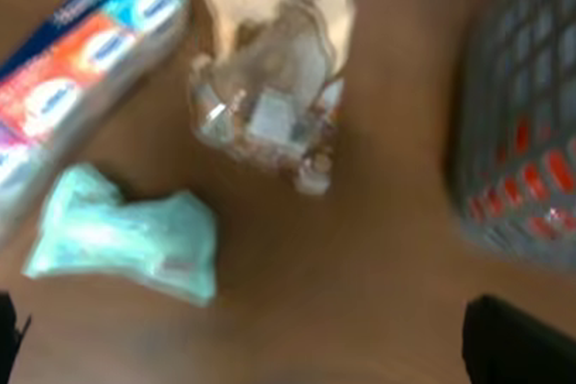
the small teal packet @ 144,240 left-right relation to gripper	left
gripper advance to level with the small teal packet @ 144,240	17.3 cm
